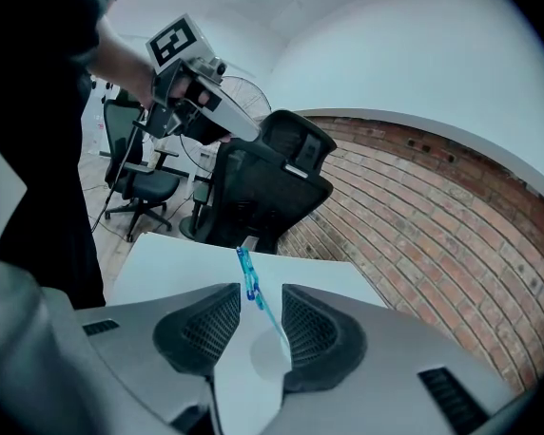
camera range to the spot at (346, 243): 69.4 centimetres.
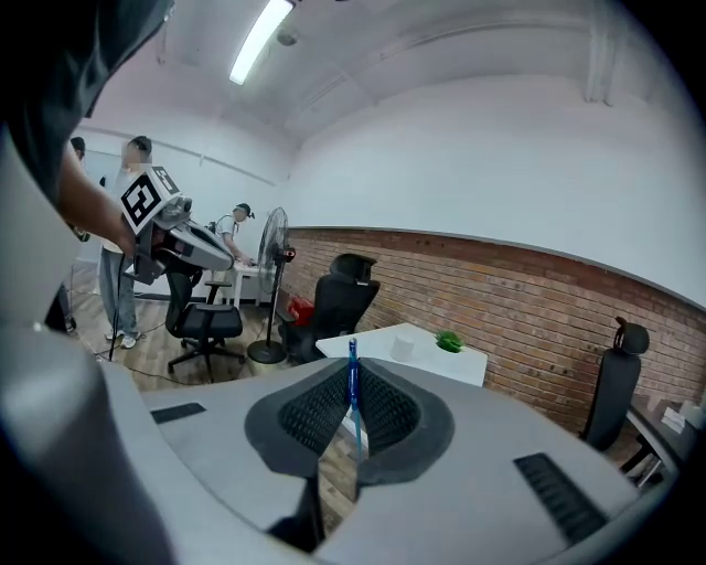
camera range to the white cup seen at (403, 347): 63.8 centimetres.
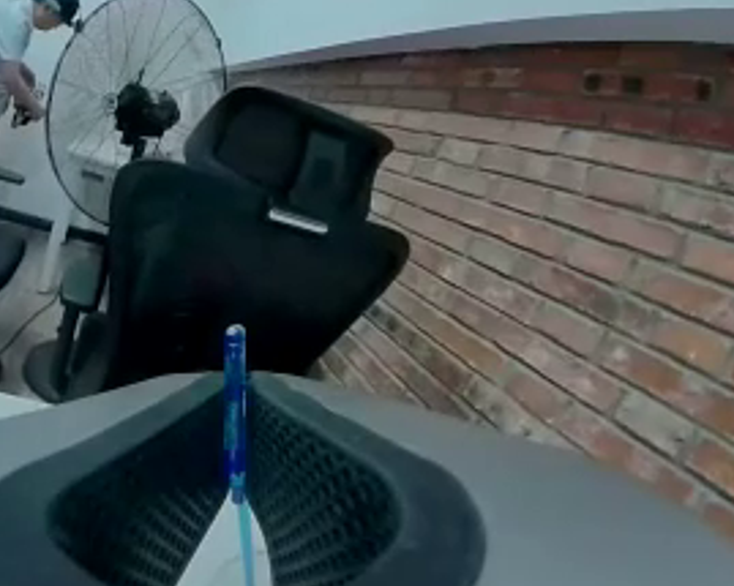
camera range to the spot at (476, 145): 87.2 centimetres.
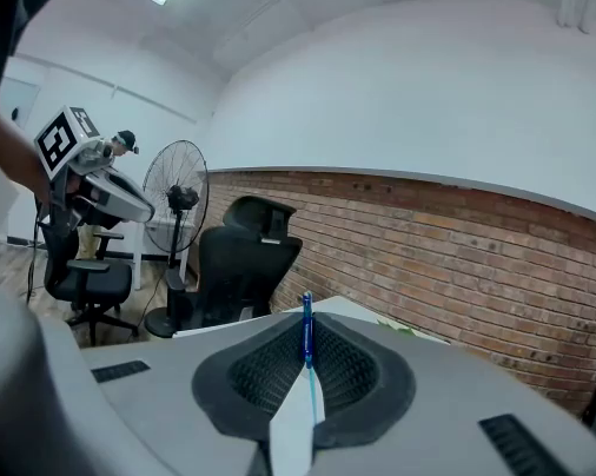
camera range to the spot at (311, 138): 104.1 centimetres.
